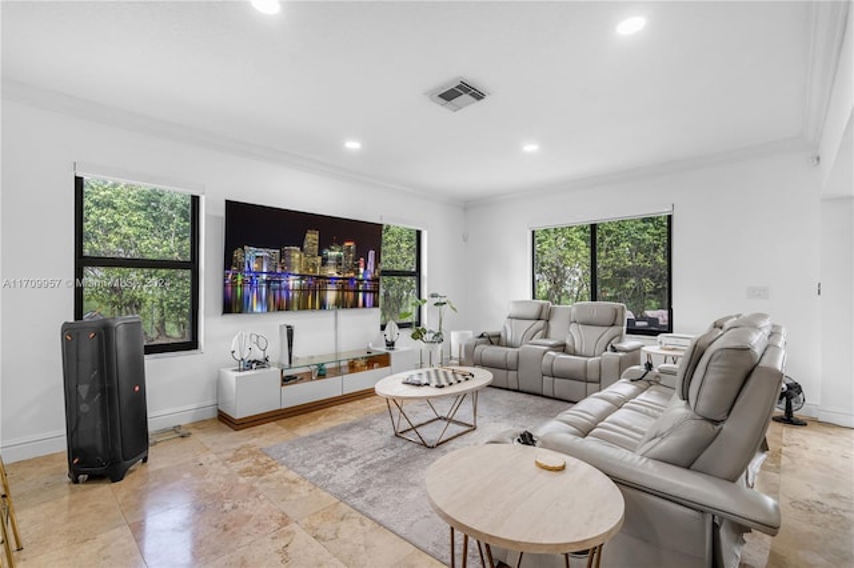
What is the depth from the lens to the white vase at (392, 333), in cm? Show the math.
Edges: (390, 320), (392, 350)
Physical span across the view ~ 36.3 cm
Span in pixels = sqrt((392 - 390)**2 + (350 - 320)**2) = 30 px
Focal length ~ 410 px
Depth = focal length * physical span / span in pixels = 410 * 36.3 / 30 = 496.1 cm
